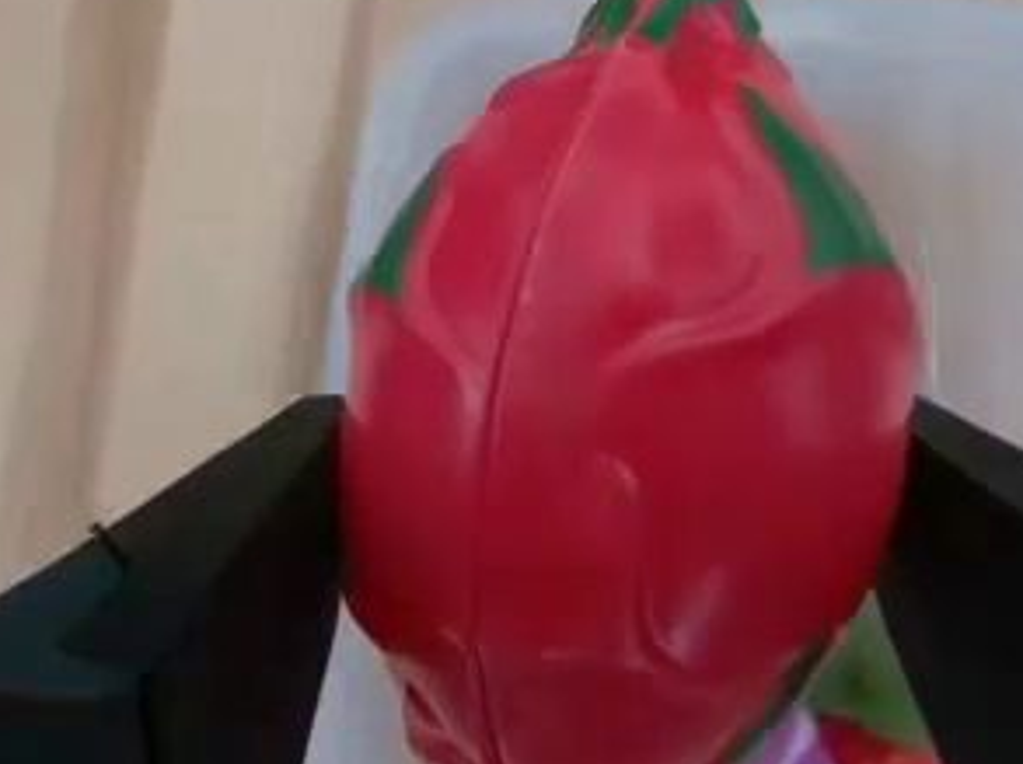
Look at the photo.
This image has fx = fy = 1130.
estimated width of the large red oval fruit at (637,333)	5.1 cm
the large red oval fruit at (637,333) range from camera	8.0 cm
